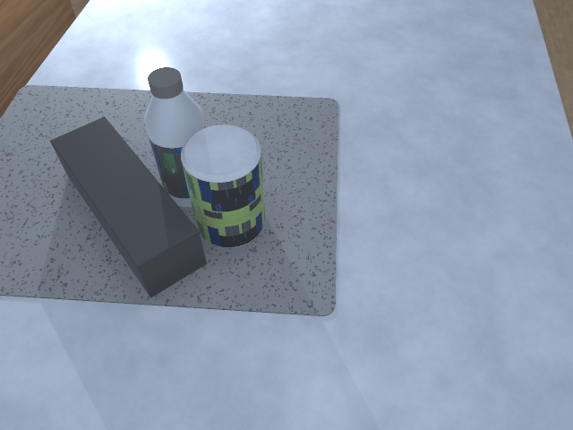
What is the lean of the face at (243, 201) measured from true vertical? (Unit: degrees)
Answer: 0°.
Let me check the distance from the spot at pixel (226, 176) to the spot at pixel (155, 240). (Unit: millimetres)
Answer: 90mm.
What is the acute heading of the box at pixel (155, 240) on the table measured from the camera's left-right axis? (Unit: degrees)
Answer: 52°.
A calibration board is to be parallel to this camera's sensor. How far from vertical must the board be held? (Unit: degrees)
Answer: 52°.
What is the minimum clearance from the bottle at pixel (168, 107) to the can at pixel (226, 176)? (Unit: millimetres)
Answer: 5mm.
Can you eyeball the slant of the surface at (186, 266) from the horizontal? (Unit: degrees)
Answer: 90°.
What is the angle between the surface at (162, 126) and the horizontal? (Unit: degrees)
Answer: 62°.
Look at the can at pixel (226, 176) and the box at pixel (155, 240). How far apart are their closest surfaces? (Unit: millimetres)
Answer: 13mm.
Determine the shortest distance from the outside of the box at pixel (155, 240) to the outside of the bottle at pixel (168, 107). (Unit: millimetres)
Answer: 11mm.
